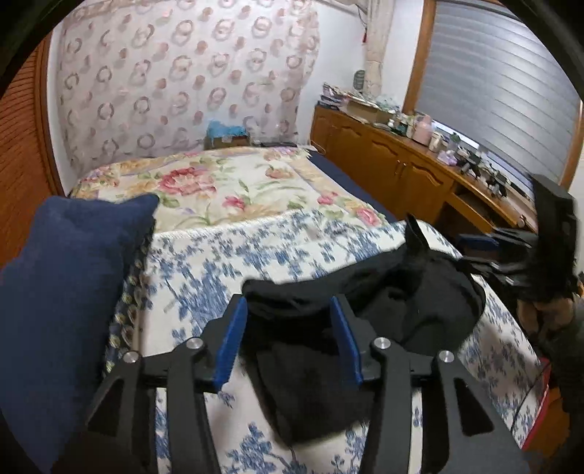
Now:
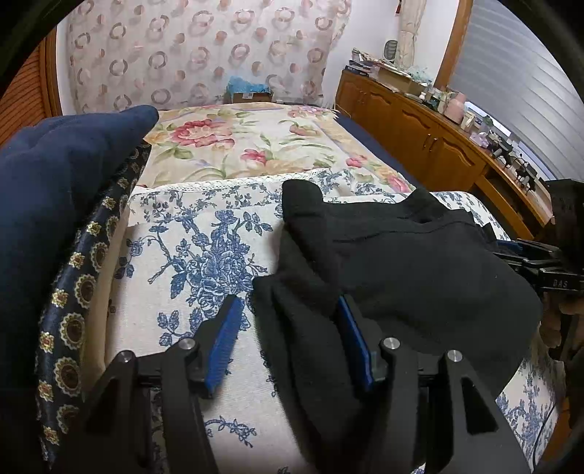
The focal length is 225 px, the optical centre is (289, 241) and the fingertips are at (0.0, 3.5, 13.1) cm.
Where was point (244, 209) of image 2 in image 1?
[225, 256]
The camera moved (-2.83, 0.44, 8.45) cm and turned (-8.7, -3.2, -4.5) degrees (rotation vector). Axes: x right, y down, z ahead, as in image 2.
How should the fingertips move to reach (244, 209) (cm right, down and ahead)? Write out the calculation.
Same point in image 1: (225, 256)
Lens distortion: too large to triangulate
Depth by eye ≈ 17.4 cm
Right of the camera ≈ -3.6 cm
Down from the camera ≈ -2.6 cm
Offset = (right, down, depth) − fingertips = (-3.6, -2.6, 17.4) − (0.0, 3.5, 13.1) = (-3.6, -6.1, 4.3) cm
Is that point where the fingertips would close? no
